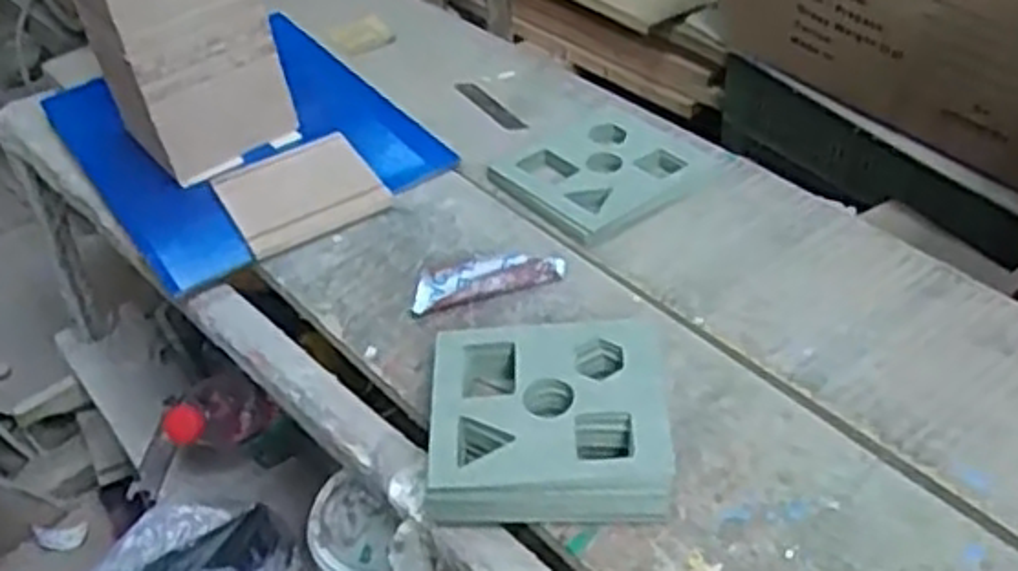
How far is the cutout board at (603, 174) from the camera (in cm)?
82.4
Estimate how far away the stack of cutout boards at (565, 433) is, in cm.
61.5
